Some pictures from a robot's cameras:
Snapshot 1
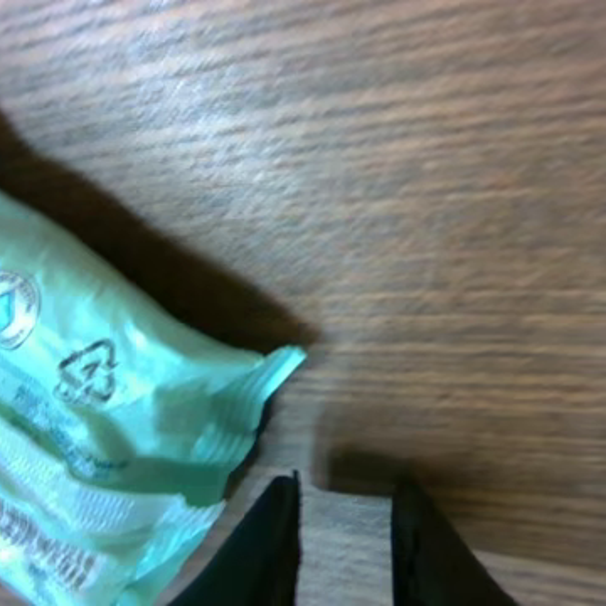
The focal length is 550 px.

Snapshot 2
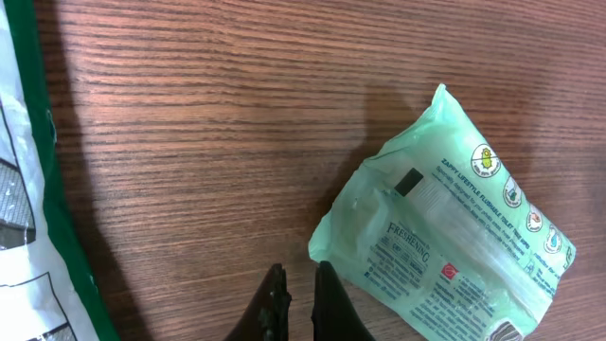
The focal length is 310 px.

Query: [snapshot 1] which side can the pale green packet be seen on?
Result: left
